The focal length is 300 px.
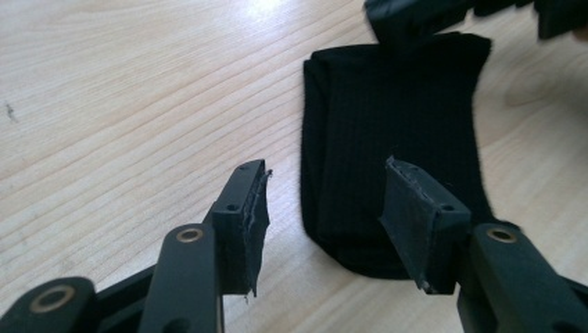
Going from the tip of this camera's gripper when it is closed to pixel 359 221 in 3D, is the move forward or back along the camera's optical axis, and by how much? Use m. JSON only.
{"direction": "forward", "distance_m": 0.021}

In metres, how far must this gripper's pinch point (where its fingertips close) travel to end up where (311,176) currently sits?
0.04

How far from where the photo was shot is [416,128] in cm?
17.1

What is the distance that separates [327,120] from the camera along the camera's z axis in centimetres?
17.1

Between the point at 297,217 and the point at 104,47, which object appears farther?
the point at 104,47

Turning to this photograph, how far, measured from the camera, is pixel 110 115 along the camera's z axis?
0.553 ft

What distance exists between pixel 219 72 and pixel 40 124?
0.334 feet

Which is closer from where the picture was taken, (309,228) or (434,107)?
(309,228)

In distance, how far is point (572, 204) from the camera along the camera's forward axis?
156mm

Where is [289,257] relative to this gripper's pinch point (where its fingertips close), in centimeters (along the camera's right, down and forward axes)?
(-1.2, 3.4, 2.4)

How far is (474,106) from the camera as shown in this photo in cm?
18.5

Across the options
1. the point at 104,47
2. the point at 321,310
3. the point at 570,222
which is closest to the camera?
the point at 321,310

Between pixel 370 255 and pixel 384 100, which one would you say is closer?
pixel 370 255

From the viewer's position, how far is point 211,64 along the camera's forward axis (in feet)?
0.62

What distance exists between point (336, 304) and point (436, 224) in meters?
0.08

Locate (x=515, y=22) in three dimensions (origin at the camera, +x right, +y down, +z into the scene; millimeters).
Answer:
(166, -108, 225)

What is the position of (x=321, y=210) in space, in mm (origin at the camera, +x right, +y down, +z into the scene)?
(13, 21, 144)

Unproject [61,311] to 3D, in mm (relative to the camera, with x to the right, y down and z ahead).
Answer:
(-38, 23, 48)

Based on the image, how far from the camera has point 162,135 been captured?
164mm

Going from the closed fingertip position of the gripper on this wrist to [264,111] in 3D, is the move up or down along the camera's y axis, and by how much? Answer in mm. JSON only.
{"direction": "up", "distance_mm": 39}

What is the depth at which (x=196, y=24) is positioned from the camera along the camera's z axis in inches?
8.17

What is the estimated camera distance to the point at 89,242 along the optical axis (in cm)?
13.6

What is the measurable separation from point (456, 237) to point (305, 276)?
0.08 metres

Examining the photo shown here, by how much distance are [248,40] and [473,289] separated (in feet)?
0.62

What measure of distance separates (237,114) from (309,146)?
1.82 inches

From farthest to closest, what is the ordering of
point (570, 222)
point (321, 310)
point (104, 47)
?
point (104, 47) > point (570, 222) > point (321, 310)

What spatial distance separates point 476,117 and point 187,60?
0.18m
